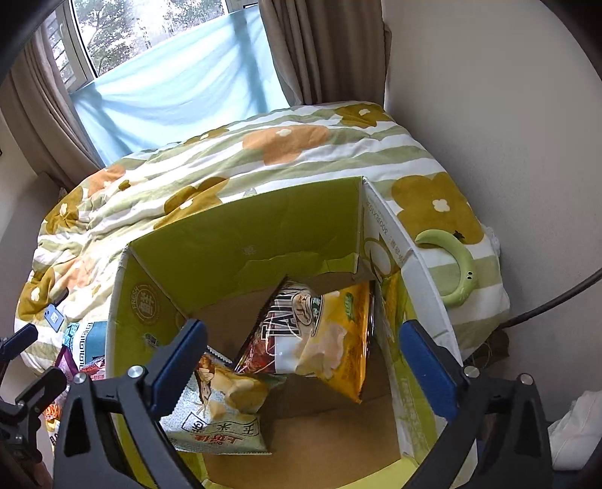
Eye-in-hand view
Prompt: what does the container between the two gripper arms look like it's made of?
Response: It looks like it's made of cardboard.

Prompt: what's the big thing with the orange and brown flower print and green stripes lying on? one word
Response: Bed

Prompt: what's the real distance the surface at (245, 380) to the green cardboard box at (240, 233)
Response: 132 millimeters

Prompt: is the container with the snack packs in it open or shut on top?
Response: open on top

